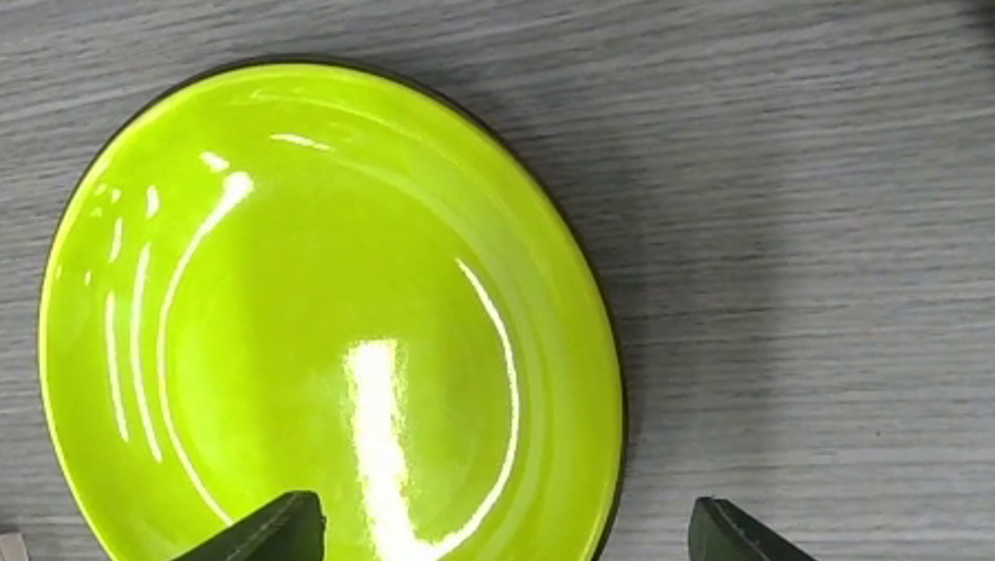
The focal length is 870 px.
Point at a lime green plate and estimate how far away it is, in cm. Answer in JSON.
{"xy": [316, 288], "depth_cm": 21.2}
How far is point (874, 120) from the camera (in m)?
0.17
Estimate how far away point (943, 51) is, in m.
0.17
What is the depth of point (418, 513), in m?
0.22
